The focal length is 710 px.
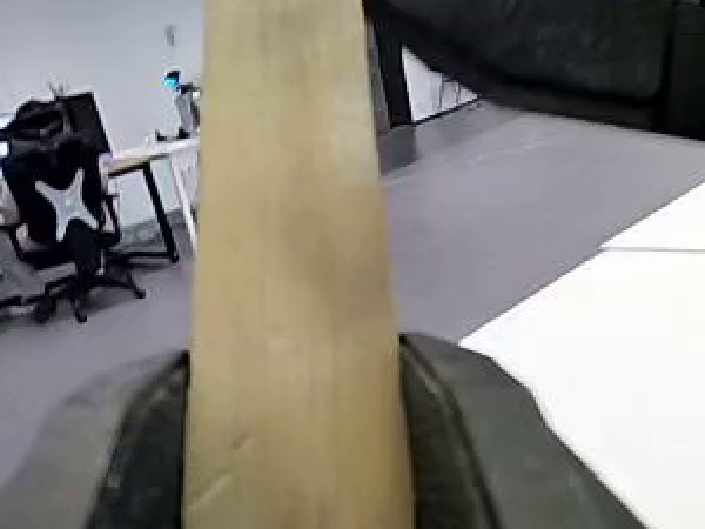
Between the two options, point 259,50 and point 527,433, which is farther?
point 259,50

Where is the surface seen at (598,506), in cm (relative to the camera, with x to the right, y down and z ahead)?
(2.1, 2.1, 6.4)

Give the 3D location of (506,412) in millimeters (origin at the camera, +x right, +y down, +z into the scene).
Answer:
(15, 15, 74)

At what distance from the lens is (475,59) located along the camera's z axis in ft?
0.439

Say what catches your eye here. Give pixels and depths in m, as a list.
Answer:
- crossbar (290, 273): 0.095 m

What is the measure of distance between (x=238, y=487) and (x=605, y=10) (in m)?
0.110

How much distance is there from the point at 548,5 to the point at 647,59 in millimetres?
21

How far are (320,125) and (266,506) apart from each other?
2.23 inches

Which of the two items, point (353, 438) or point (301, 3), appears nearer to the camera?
point (353, 438)

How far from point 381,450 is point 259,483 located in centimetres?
1.5

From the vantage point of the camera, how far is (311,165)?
10.5 cm

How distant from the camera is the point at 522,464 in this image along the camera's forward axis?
67 millimetres

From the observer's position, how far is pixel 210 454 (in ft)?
0.266

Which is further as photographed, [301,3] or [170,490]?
[301,3]

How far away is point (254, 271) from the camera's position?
0.095 metres

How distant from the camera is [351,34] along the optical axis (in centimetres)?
11.6

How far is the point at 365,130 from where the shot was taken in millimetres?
109

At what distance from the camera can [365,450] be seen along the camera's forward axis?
0.083 m
